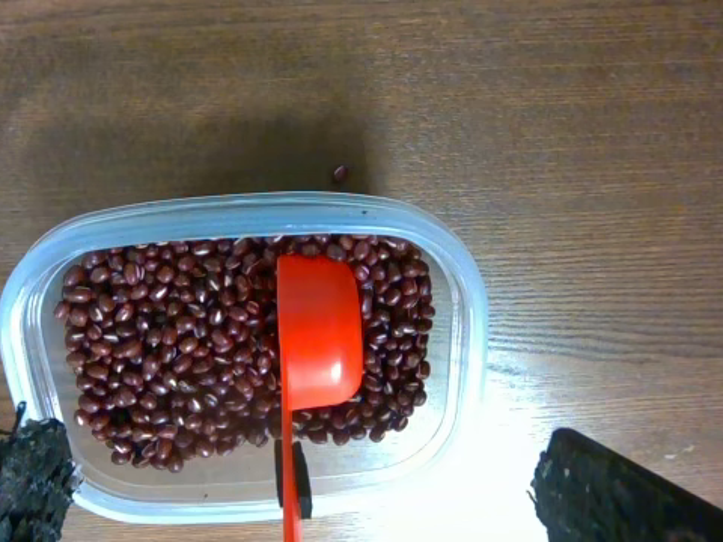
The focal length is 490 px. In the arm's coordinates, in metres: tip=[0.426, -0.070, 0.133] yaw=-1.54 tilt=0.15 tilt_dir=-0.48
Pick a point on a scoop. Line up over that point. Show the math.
Scoop: at (318, 298)
Going straight down, the gripper lands at: (295, 304)
Gap right in the image ≈ 0.008 m
Gap up in the image ≈ 0.002 m
Image right, in the arm's axes = (cos(yaw), sin(yaw)) = (cos(-1.54), sin(-1.54)) = (0.031, -1.000)
Image up, in the arm's axes = (-sin(yaw), cos(yaw)) = (1.000, 0.031)
Move = gap right × image right + gap up × image up = 0.008 × (0.031, -1.000) + 0.002 × (1.000, 0.031) = (0.002, -0.008) m
New position = tip + move = (0.426, -0.070) + (0.002, -0.008) = (0.428, -0.078) m
Length of the move = √(0.002² + (-0.008)²) = 0.008 m
Already lined up (within 0.02 m)? 0.008 < 0.02, so yes
